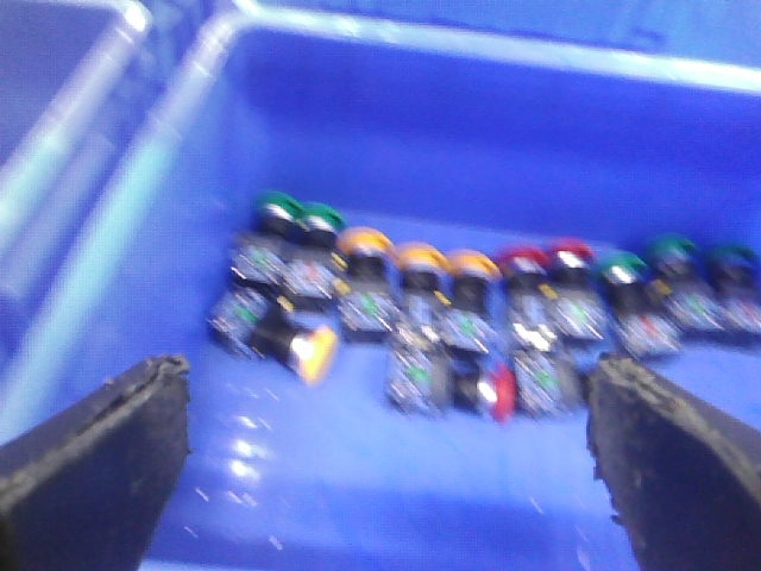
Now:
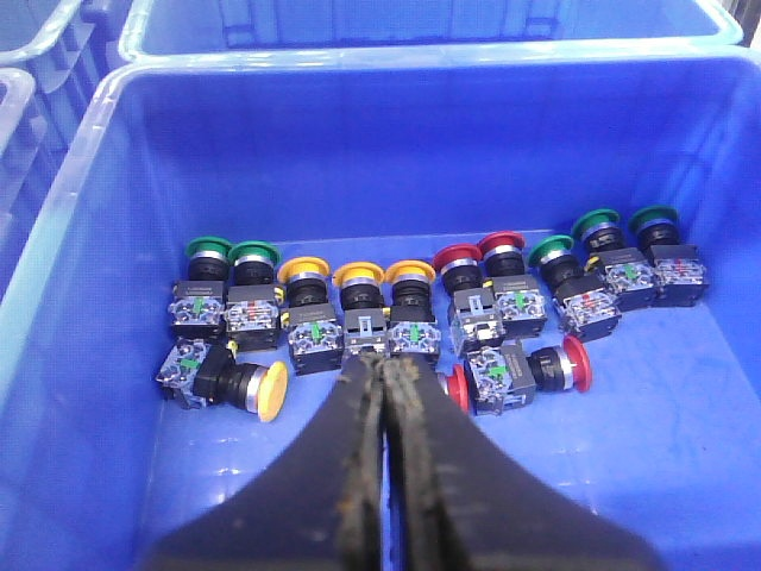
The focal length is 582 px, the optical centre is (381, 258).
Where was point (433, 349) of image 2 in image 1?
[485, 348]
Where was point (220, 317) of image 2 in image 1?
[281, 275]
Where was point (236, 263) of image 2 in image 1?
[304, 226]
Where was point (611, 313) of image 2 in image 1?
[673, 346]
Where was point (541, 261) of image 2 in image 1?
[610, 281]
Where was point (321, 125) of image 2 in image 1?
[415, 104]
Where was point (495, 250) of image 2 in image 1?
[564, 261]
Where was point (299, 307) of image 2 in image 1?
[358, 281]
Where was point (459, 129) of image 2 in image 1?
[554, 132]
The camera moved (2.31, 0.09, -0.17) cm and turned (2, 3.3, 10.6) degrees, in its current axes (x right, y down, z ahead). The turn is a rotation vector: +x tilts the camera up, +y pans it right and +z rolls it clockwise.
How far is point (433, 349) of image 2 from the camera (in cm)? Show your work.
Same point in image 1: (485, 348)
Lens distortion: small
With the camera's turn undone = (485, 348) rotated by (-2, -3.3, -10.6) degrees = (468, 350)
Disparity in x = 468 − 433 = 35 px
Pixels from centre = 468 − 381 = 87 px
Depth = (focal length × move right − pixels from centre × move ahead) / disparity = (582 × 2.31 − 87 × (-0.17)) / 35 = (1344.42 − (-14.79)) / 35 = 1359.21 / 35 = 38.8 cm
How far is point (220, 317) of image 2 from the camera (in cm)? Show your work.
Same point in image 1: (281, 275)
Lens distortion: small
With the camera's turn undone = (281, 275) rotated by (-2, -3.3, -10.6) degrees = (253, 317)
Disparity in x = 253 − 220 = 33 px
Pixels from centre = 253 − 381 = -128 px
Depth = (focal length × move right − pixels from centre × move ahead) / disparity = (582 × 2.31 − (-128) × (-0.17)) / 33 = (1344.42 − 21.76) / 33 = 1322.66 / 33 = 40.1 cm
